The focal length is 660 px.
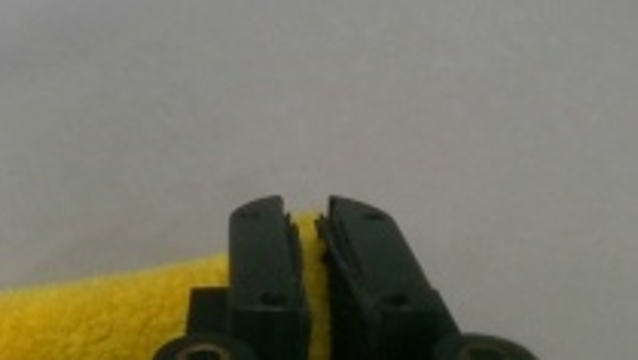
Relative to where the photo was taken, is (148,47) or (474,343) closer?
(474,343)

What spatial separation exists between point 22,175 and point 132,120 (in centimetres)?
2.8

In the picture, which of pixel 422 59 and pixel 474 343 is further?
pixel 422 59

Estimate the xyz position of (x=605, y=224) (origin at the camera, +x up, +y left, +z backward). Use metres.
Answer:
(-0.011, -0.066, -0.162)

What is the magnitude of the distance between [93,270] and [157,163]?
0.03 m

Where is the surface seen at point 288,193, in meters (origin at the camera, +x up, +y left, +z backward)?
(-0.003, 0.007, -0.150)

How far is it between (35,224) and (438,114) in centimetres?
9.9

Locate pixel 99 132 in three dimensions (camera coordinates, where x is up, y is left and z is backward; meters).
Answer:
(0.011, 0.050, -0.148)

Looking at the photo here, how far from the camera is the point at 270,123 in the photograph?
15.8cm

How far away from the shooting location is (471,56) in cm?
18.0

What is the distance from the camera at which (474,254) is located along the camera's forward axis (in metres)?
0.15

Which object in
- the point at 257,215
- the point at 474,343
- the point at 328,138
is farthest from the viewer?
the point at 328,138

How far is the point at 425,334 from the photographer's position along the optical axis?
7.7cm

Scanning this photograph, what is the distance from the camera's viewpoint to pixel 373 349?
76 mm

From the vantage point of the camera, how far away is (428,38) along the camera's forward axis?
0.592 feet

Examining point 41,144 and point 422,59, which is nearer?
point 41,144

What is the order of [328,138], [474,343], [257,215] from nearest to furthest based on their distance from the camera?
[474,343]
[257,215]
[328,138]

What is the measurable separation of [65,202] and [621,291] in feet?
0.41

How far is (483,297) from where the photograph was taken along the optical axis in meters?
0.15

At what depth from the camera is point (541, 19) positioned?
19.1 centimetres

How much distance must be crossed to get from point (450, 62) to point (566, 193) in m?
0.04

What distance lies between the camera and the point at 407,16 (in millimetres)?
183

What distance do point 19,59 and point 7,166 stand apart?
30 millimetres
